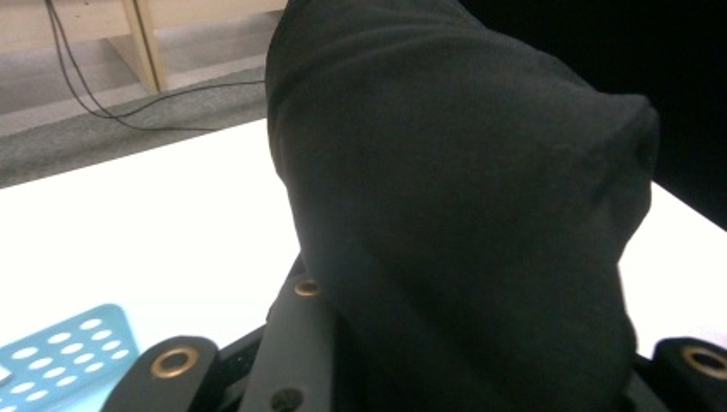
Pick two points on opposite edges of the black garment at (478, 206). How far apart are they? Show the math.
Actual size ≈ 6.8 cm
Edge pixels: (292, 206), (647, 206)
Size in the image = 647 − 292 = 355 px
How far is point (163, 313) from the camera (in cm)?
28.9
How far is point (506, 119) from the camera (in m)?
0.064
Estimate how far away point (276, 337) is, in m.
0.067
